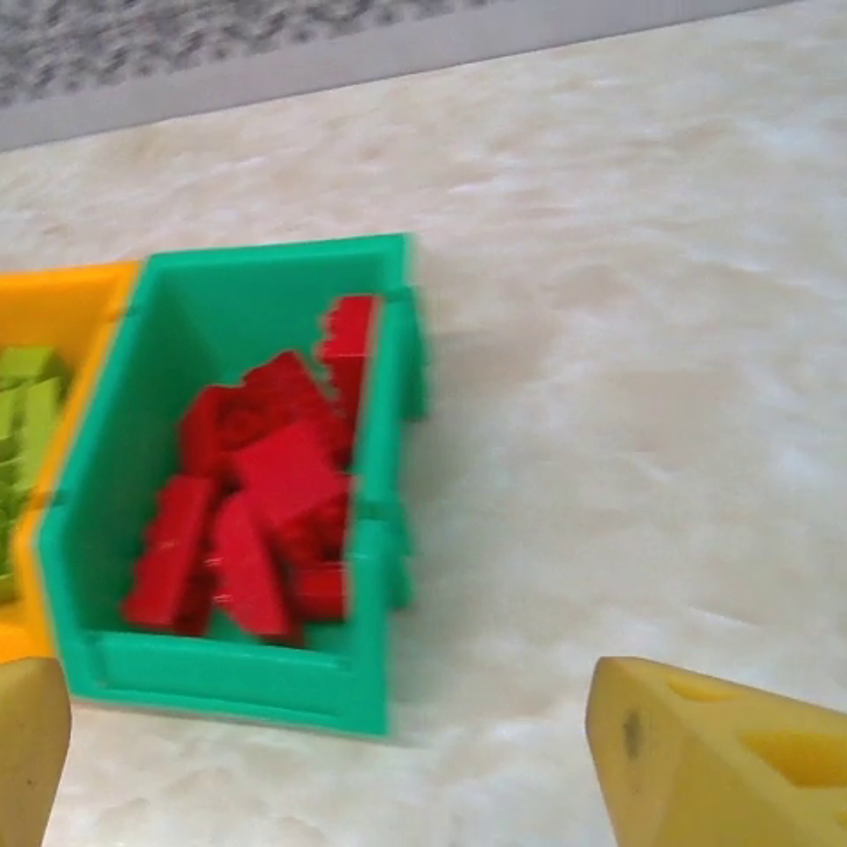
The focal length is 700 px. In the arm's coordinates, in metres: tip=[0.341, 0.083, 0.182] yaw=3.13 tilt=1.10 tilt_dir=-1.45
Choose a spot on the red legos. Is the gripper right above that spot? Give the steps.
Red legos: pixel (263, 503)
Going straight down, the gripper lands at: (463, 836)
Gap right in the image: about -0.053 m
Gap up in the image: about 0.100 m
Image right, in the arm's axes = (cos(yaw), sin(yaw)) = (cos(3.13), sin(3.13)) = (-1.000, 0.012)
Image up, in the arm's axes = (-sin(yaw), cos(yaw)) = (-0.012, -1.000)
Move = gap right * image right + gap up * image up = -0.053 * (-1.000, 0.012) + 0.100 * (-0.012, -1.000) = (0.052, -0.101) m
New position = tip + move = (0.341, 0.083) + (0.052, -0.101) = (0.393, -0.018) m
Distance to move = sqrt(0.052^2 + (-0.101)^2) = 0.114 m
Lined up (within 0.02 m)? 0.114 >= 0.02, so no
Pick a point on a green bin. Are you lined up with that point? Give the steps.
Green bin: pixel (237, 680)
Going straight down, the gripper lands at: (463, 836)
Gap right in the image: about -0.067 m
Gap up in the image: about 0.044 m
Image right, in the arm's axes = (cos(yaw), sin(yaw)) = (cos(3.13), sin(3.13)) = (-1.000, 0.012)
Image up, in the arm's axes = (-sin(yaw), cos(yaw)) = (-0.012, -1.000)
Move = gap right * image right + gap up * image up = -0.067 * (-1.000, 0.012) + 0.044 * (-0.012, -1.000) = (0.066, -0.045) m
New position = tip + move = (0.341, 0.083) + (0.066, -0.045) = (0.407, 0.038) m
Distance to move = sqrt(0.066^2 + (-0.045)^2) = 0.080 m
Lined up (within 0.02 m)? 0.080 >= 0.02, so no
